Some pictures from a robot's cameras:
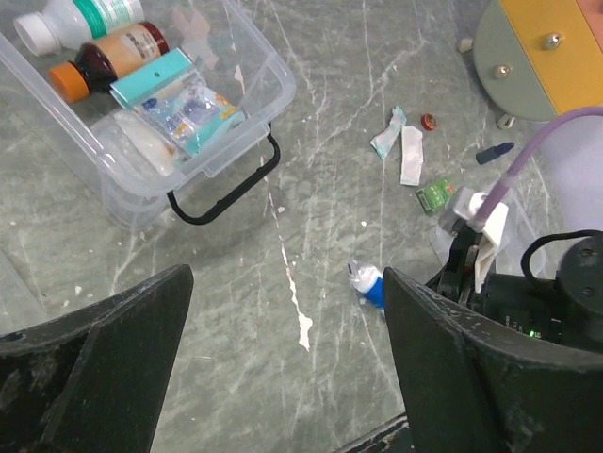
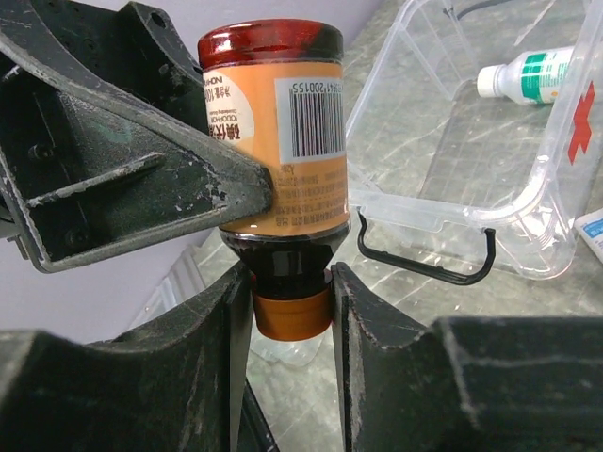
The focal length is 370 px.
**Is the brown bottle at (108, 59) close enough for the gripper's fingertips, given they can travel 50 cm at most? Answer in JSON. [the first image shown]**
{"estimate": true}

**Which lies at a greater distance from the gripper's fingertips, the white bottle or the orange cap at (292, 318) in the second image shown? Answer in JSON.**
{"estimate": "white bottle"}

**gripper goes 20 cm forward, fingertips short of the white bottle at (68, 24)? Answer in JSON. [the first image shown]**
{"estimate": true}

